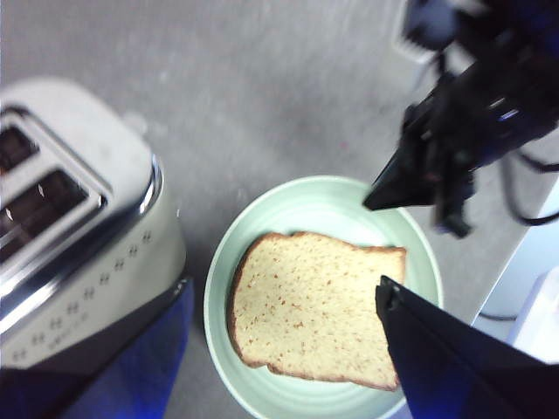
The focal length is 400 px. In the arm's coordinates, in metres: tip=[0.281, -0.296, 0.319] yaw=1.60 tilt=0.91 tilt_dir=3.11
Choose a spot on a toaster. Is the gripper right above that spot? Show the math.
Toaster: pixel (93, 250)
Where the gripper would land: (264, 389)
Gap right in the image ≈ -0.116 m
Gap up in the image ≈ 0.066 m
Image right, in the arm's axes = (cos(yaw), sin(yaw)) = (cos(1.60), sin(1.60)) = (-0.029, 1.000)
Image up, in the arm's axes = (-sin(yaw), cos(yaw)) = (-1.000, -0.029)
Move = gap right · image right + gap up · image up = -0.116 · (-0.029, 1.000) + 0.066 · (-1.000, -0.029) = (-0.063, -0.118) m
Goal = tip + move = (0.281, -0.296) + (-0.063, -0.118) = (0.218, -0.414) m
Distance to move = √((-0.063)² + (-0.118)²) = 0.134 m
Lined up (within 0.02 m)? 0.134 ≥ 0.02, so no
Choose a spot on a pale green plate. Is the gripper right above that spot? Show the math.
Pale green plate: pixel (320, 204)
Where the gripper would land: (264, 389)
Gap right in the image ≈ 0.059 m
Gap up in the image ≈ 0.190 m
Image right, in the arm's axes = (cos(yaw), sin(yaw)) = (cos(1.60), sin(1.60)) = (-0.029, 1.000)
Image up, in the arm's axes = (-sin(yaw), cos(yaw)) = (-1.000, -0.029)
Move = gap right · image right + gap up · image up = 0.059 · (-0.029, 1.000) + 0.190 · (-1.000, -0.029) = (-0.192, 0.053) m
Goal = tip + move = (0.281, -0.296) + (-0.192, 0.053) = (0.089, -0.243) m
Distance to move = √((-0.192)² + 0.053²) = 0.199 m
Lined up (within 0.02 m)? 0.199 ≥ 0.02, so no
